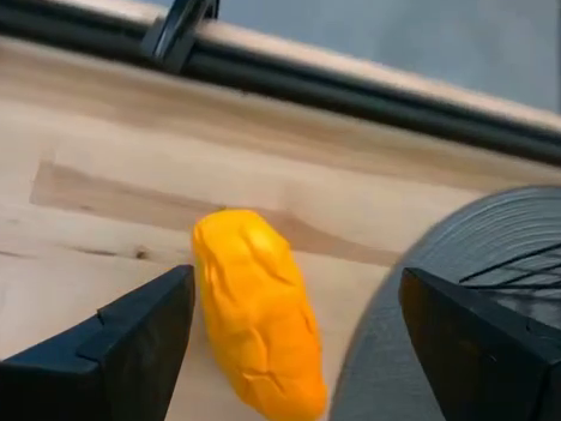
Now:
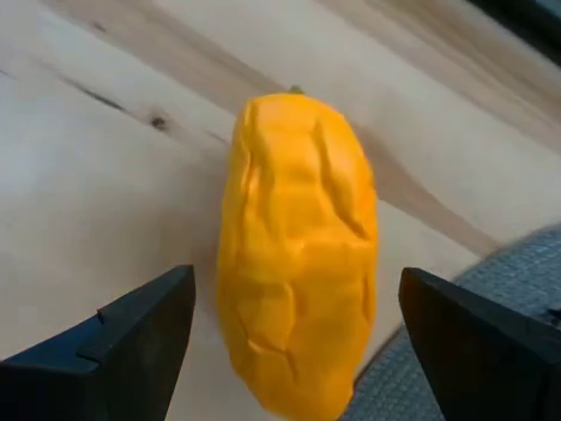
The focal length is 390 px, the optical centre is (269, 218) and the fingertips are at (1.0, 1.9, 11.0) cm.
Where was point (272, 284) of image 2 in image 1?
[243, 330]
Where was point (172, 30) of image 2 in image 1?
[134, 194]
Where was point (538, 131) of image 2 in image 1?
[395, 172]
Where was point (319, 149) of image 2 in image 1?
[246, 241]
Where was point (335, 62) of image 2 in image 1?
[244, 177]
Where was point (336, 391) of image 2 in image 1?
[310, 389]
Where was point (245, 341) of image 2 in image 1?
[240, 375]
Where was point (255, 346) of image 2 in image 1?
[248, 376]
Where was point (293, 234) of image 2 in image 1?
[246, 297]
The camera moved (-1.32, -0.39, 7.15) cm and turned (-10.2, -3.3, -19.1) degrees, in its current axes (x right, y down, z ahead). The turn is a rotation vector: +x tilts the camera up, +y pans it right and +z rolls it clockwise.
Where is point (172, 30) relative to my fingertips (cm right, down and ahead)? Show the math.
In image 1: (134, 194)
Lens distortion: small
With the camera's turn undone = (134, 194) rotated by (10.2, 3.3, 19.1) degrees = (181, 84)
Disparity in y = 84 − 30 = 54 px
Pixels from centre = 84 − 218 = -134 px
Depth = (focal length × move down − pixels from centre × move ahead) / disparity = (390 × (-0.39) − (-134) × 7.15) / 54 = (-152.1 − (-958.1)) / 54 = 806 / 54 = 14.9 cm
Right of the camera = (x − centre x) × depth / focal length = (172 − 269) × 14.9 / 390 = -3.7 cm
Down from the camera = (y − centre y) × depth / focal length = (30 − 218) × 14.9 / 390 = -7.2 cm
From the fingertips = (right, down, depth) − fingertips = (-3.7, -7.2, 14.9) − (1.0, 1.9, 11.0) = (-4.7, -9.1, 3.9) cm
Between the fingers? no
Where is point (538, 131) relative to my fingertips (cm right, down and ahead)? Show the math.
In image 1: (395, 172)
Lens distortion: small
With the camera's turn undone = (395, 172) rotated by (10.2, 3.3, 19.1) degrees = (444, 150)
Disparity in x = 444 − 538 = -94 px
Pixels from centre = 444 − 269 = 175 px
Depth = (focal length × move right − pixels from centre × move ahead) / disparity = (390 × (-1.32) − 175 × 7.15) / (-94) = (-514.8 − 1251.25) / (-94) = -1766.05 / (-94) = 18.8 cm
Right of the camera ≈ 13.2 cm
Down from the camera ≈ -4.2 cm
From the fingertips = (right, down, depth) − fingertips = (13.2, -4.2, 18.8) − (1.0, 1.9, 11.0) = (12.2, -6.1, 7.8) cm
Between the fingers? no
